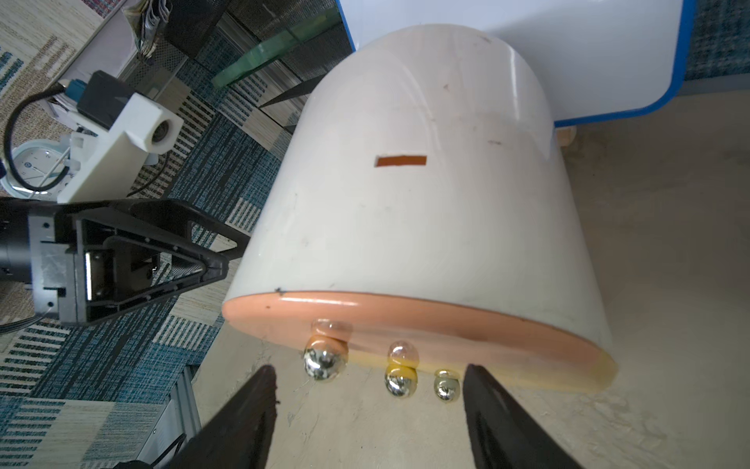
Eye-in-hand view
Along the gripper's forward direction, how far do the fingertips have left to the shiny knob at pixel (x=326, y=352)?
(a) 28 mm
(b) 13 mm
a
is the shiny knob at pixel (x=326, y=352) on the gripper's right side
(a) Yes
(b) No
b
